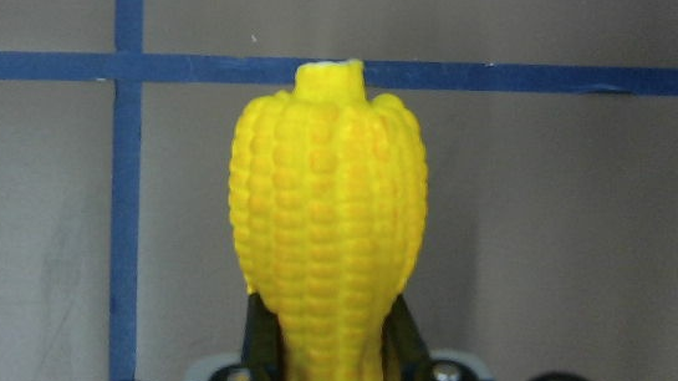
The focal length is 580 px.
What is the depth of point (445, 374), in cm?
11.4
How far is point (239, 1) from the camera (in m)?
0.20
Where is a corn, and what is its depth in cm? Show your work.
Location: (327, 164)
Opposite edges: (234, 239), (421, 239)
Size in the image = 421 - 234 = 187 px
Physical size ≈ 4.4 cm
Distance from the camera = focal length * physical size / size in the image = 580 * 4.4 / 187 = 13.6 cm
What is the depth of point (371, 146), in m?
0.13
